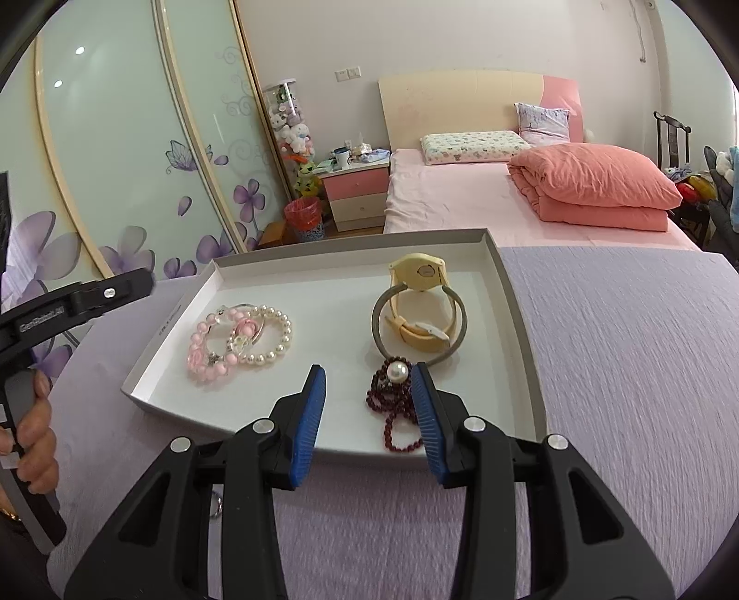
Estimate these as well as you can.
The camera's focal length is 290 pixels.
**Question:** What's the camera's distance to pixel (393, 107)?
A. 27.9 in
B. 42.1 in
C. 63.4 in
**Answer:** C

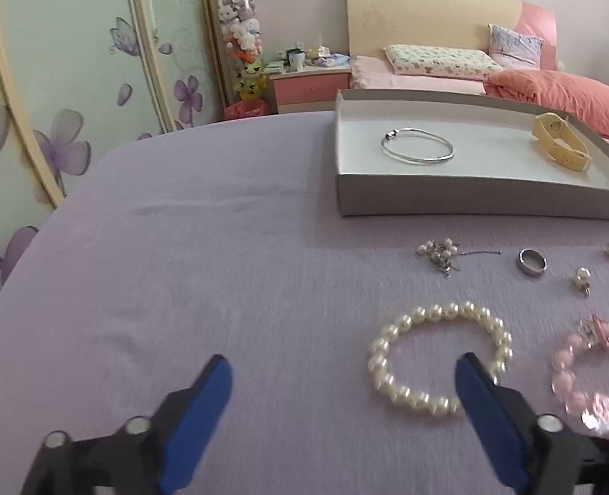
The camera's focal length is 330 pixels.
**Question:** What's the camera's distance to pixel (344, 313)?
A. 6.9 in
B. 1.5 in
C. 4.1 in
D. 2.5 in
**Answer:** A

